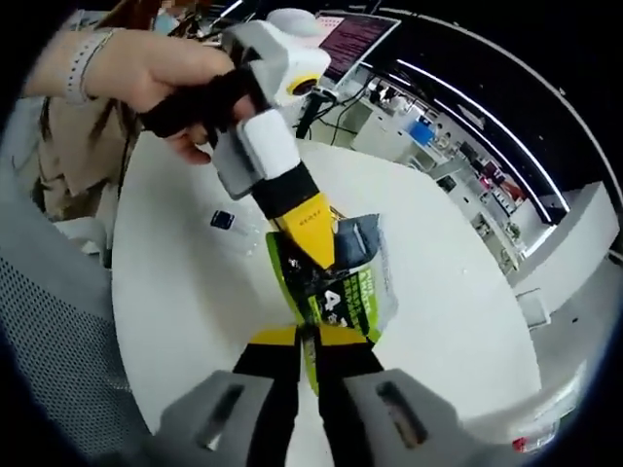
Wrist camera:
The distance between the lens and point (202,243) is 7.0 in.
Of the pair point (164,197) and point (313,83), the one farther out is point (164,197).
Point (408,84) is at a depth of 158.8 in.
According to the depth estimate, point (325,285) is 4.9 in from the camera.
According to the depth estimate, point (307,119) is 22.5 in from the camera.
